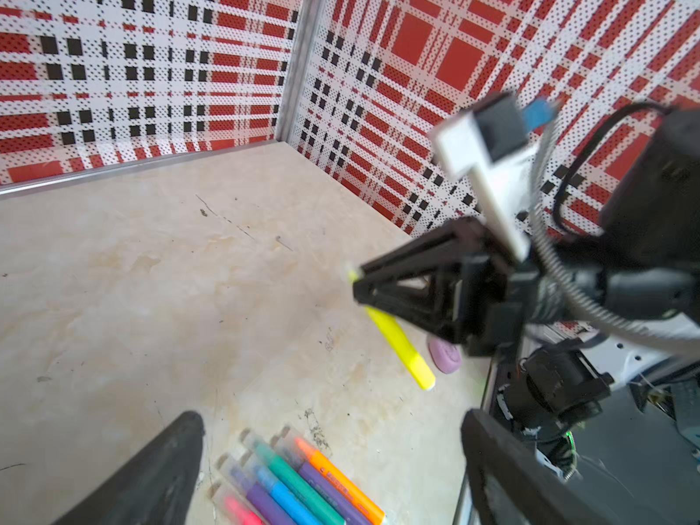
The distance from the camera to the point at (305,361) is 15.9 in.
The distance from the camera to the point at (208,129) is 26.5 in.
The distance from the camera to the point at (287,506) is 11.2 in.
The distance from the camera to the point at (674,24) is 18.3 in.
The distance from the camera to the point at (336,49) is 28.1 in.
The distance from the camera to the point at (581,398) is 14.9 in.
